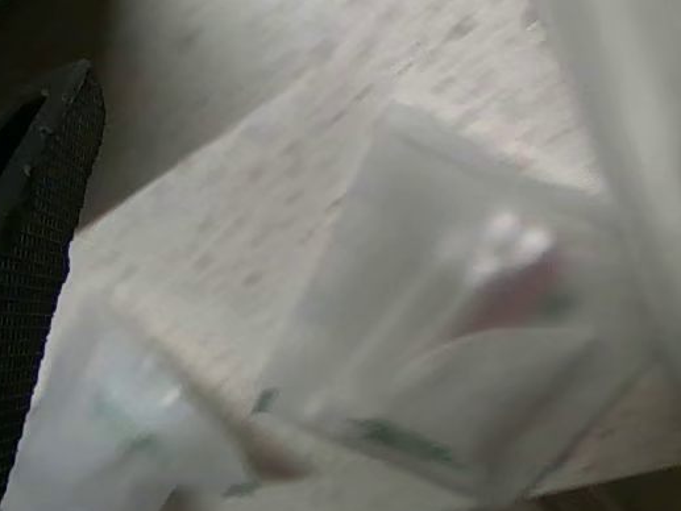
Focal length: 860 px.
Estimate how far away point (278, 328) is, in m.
0.207
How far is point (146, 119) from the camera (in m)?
0.183
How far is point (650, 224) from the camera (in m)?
0.152
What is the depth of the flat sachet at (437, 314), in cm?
18.2
